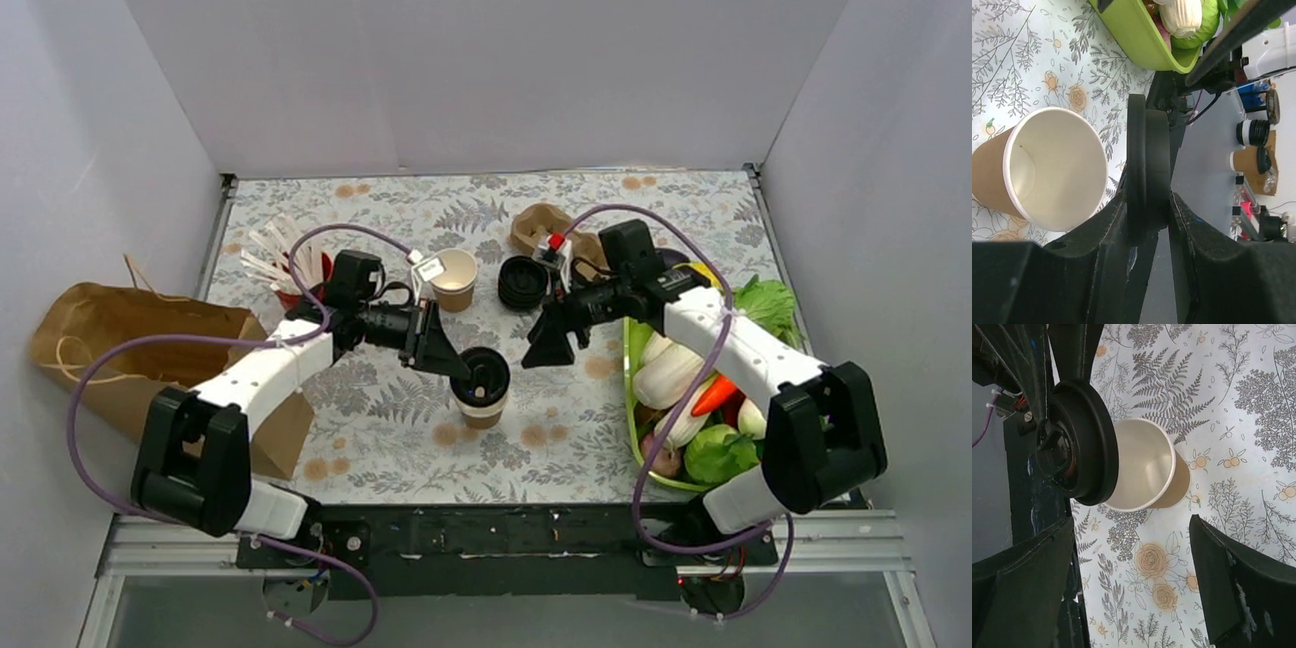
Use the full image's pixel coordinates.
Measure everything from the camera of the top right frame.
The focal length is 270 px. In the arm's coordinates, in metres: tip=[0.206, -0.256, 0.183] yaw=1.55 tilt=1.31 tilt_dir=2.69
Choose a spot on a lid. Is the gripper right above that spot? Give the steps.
Lid: pixel (1148, 162)
Where the gripper would land: (999, 202)
Offset right in the picture ≈ -0.024 m (measured parallel to the ground, though from here the point appears right of the landing spot)
Offset up in the picture ≈ 0.014 m
Picture right, in the arm's axes = (cos(yaw), sin(yaw)) = (cos(1.55), sin(1.55)) = (0.021, 1.000)
Picture up, in the arm's axes = (-sin(yaw), cos(yaw)) = (-1.000, 0.021)
Move = offset right · picture right + offset up · picture up = -0.024 · (0.021, 1.000) + 0.014 · (-1.000, 0.021) = (-0.015, -0.024) m
Target = tip + move = (0.206, -0.256) + (-0.015, -0.024) = (0.191, -0.280) m
Length of the move = √((-0.015)² + (-0.024)²) = 0.028 m
Lined up (within 0.02 m)? 0.028 ≥ 0.02, so no
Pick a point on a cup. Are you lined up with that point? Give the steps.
Cup: pixel (1049, 169)
Where the gripper would land: (999, 202)
Offset right in the picture ≈ 0.030 m
Offset up in the picture ≈ 0.033 m
Picture right, in the arm's axes = (cos(yaw), sin(yaw)) = (cos(1.55), sin(1.55)) = (0.021, 1.000)
Picture up, in the arm's axes = (-sin(yaw), cos(yaw)) = (-1.000, 0.021)
Move = offset right · picture right + offset up · picture up = 0.030 · (0.021, 1.000) + 0.033 · (-1.000, 0.021) = (-0.032, 0.031) m
Target = tip + move = (0.206, -0.256) + (-0.032, 0.031) = (0.174, -0.225) m
Length of the move = √((-0.032)² + 0.031²) = 0.045 m
Lined up (within 0.02 m)? 0.045 ≥ 0.02, so no
